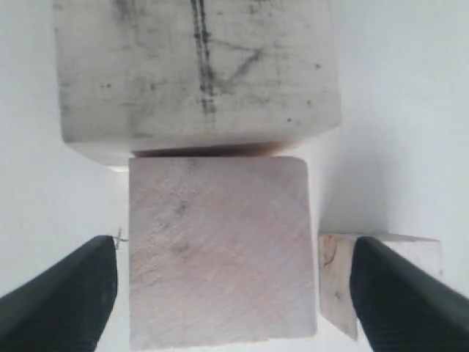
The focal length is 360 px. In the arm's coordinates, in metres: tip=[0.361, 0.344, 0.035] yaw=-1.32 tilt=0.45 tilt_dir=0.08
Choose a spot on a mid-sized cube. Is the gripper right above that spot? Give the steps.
Mid-sized cube: pixel (219, 252)
Going straight down, the gripper lands at: (231, 258)
Error right in the picture ≈ -0.004 m
Error up in the picture ≈ 0.003 m
Picture right, in the arm's axes = (cos(yaw), sin(yaw)) = (cos(-1.32), sin(-1.32)) = (0.248, -0.969)
Picture up, in the arm's axes = (-sin(yaw), cos(yaw)) = (0.969, 0.248)
Move = error right · picture right + error up · picture up = -0.004 · (0.248, -0.969) + 0.003 · (0.969, 0.248) = (0.002, 0.005) m
New position = tip + move = (0.361, 0.344) + (0.002, 0.005) = (0.363, 0.349) m
Length of the move = √(0.002² + 0.005²) = 0.005 m
Lined up (within 0.02 m)? 0.005 < 0.02, so yes
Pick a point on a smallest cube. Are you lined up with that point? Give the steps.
Smallest cube: pixel (333, 282)
Going straight down, the gripper lands at: (231, 258)
Error right in the picture ≈ 0.051 m
Error up in the picture ≈ -0.018 m
Picture right, in the arm's axes = (cos(yaw), sin(yaw)) = (cos(-1.32), sin(-1.32)) = (0.248, -0.969)
Picture up, in the arm's axes = (-sin(yaw), cos(yaw)) = (0.969, 0.248)
Move = error right · picture right + error up · picture up = 0.051 · (0.248, -0.969) + (-0.018) · (0.969, 0.248) = (-0.005, -0.054) m
New position = tip + move = (0.361, 0.344) + (-0.005, -0.054) = (0.356, 0.290) m
Length of the move = √((-0.005)² + (-0.054)²) = 0.054 m
Lined up (within 0.02 m)? 0.054 ≥ 0.02, so no
